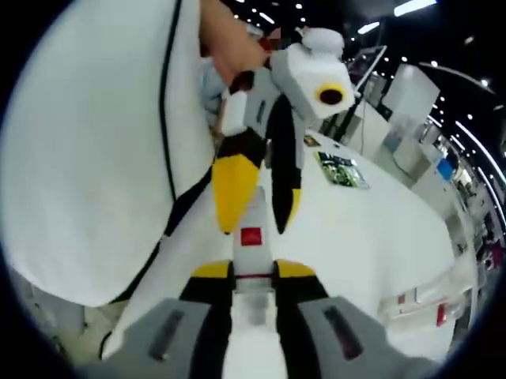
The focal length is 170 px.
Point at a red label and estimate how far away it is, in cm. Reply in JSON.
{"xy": [250, 234], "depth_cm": 11.8}
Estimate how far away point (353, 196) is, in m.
0.336
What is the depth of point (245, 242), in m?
0.113
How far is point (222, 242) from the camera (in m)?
0.210
